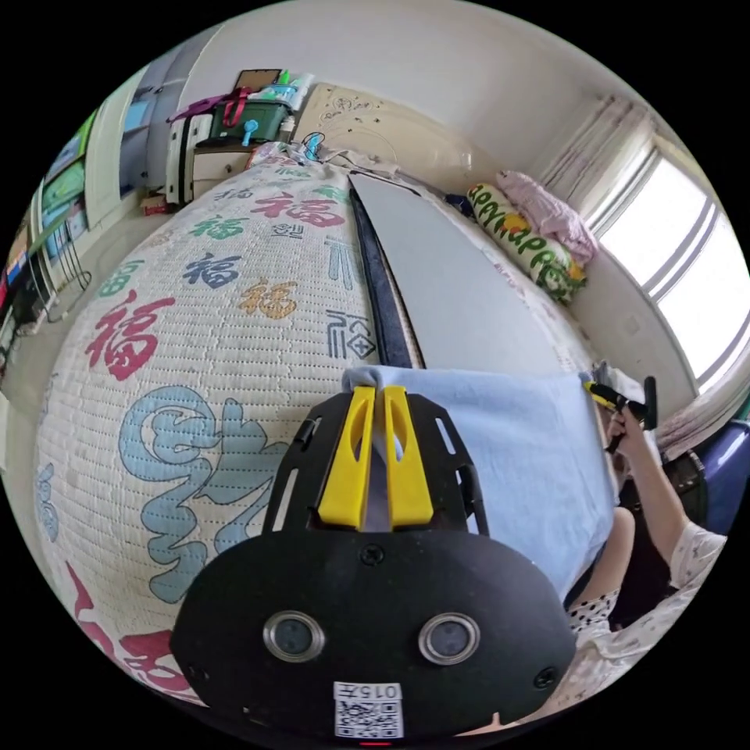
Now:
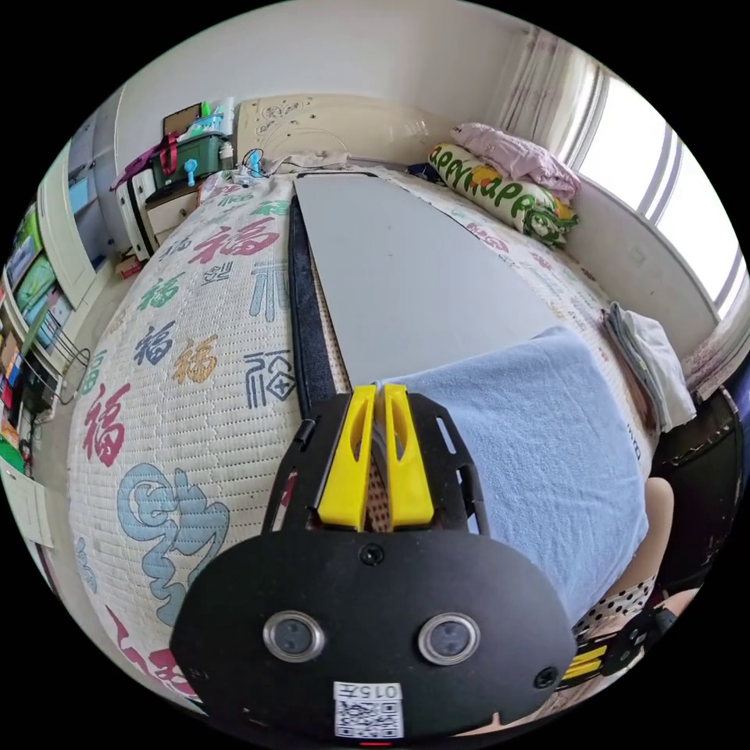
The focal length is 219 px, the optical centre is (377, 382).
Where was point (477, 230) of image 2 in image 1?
[502, 271]
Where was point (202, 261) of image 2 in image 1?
[267, 215]
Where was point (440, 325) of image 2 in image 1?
[481, 338]
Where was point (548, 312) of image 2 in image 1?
[551, 354]
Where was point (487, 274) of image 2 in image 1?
[511, 310]
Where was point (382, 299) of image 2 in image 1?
[441, 304]
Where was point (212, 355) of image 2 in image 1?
[291, 299]
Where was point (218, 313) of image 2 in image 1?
[294, 265]
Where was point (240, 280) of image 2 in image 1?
[314, 245]
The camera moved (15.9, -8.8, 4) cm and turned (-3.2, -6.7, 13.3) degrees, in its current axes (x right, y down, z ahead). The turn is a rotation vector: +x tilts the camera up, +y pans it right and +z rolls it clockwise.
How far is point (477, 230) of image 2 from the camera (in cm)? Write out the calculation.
Match in image 1: (502, 271)
Lens distortion: too large to triangulate
Depth by eye ~ 92.0 cm
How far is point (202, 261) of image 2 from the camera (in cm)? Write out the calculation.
Match in image 1: (267, 215)
Lens distortion: too large to triangulate
Depth by eye ~ 51.0 cm
